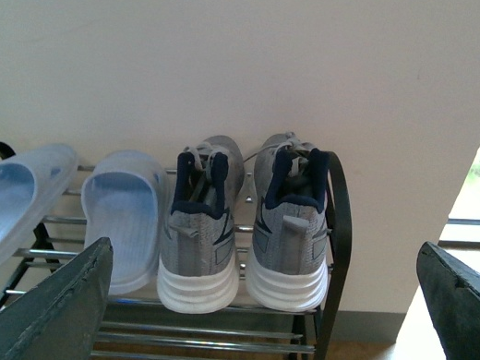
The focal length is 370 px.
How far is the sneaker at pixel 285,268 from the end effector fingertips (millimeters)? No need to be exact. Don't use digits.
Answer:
two hundred forty-eight millimetres
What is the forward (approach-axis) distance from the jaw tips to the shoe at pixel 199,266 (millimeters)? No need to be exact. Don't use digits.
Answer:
one hundred seventy-six millimetres
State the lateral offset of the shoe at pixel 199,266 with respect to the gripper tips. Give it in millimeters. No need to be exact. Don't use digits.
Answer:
left: forty-two millimetres
